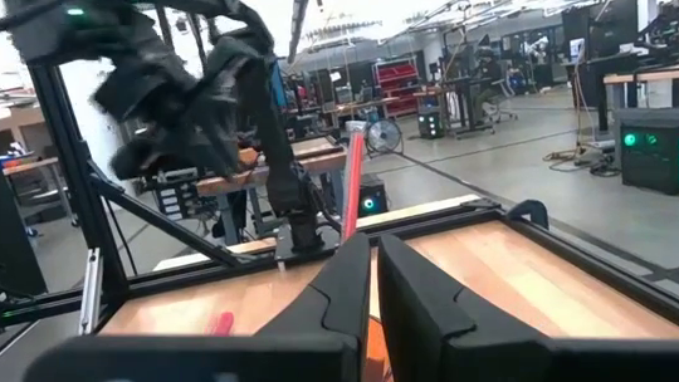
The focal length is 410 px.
(1) What's the z-distance of the surface at column 260, row 128 from the camera, in millimetres?
Solution: 674 mm
(2) depth from camera for the surface at column 14, row 126
(Unit: millimetres)
Solution: 4589 mm
(3) How far away from the viewer does the surface at column 264, row 167 sit, in millimetres?
Solution: 2002 mm
(4) How far does the camera sit from the surface at column 553, row 34, in millimetres?
Solution: 5015 mm
(5) Which sits further from the lens, the surface at column 357, row 297 or the surface at column 166, row 60?
Solution: the surface at column 166, row 60
(6) How much distance lies between the surface at column 166, row 60 and the surface at column 357, row 297, point to point, in millimetres?
Solution: 387 mm
(7) How far from the surface at column 435, row 332 is the surface at column 14, row 126, in millimetres?
Solution: 5923 mm
